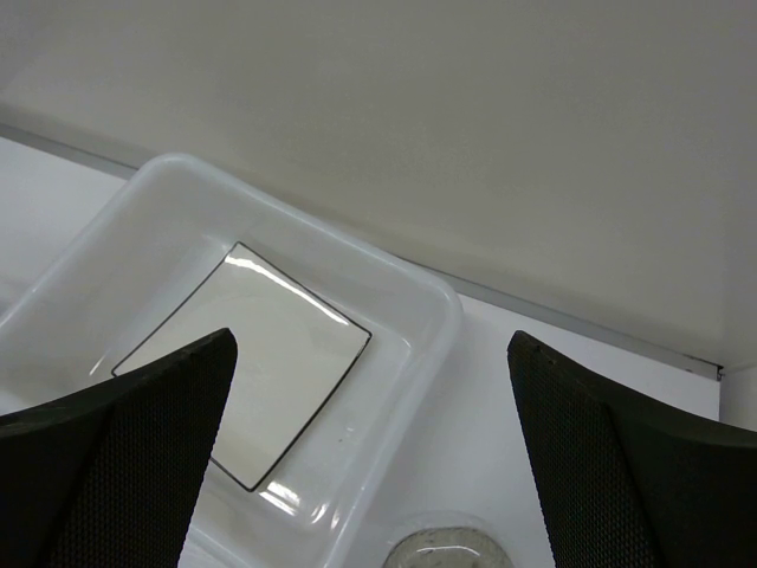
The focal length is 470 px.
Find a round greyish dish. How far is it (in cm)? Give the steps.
Pixel: (461, 547)
Edges: (395, 547), (499, 547)
Span in the image = 499 - 395 = 104 px
Physical span ≈ 11.1 cm
Distance = focal length * physical span / span in the image = 470 * 11.1 / 104 = 50.2 cm
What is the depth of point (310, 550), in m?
0.481
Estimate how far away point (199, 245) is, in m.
0.596
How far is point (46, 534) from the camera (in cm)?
6.9
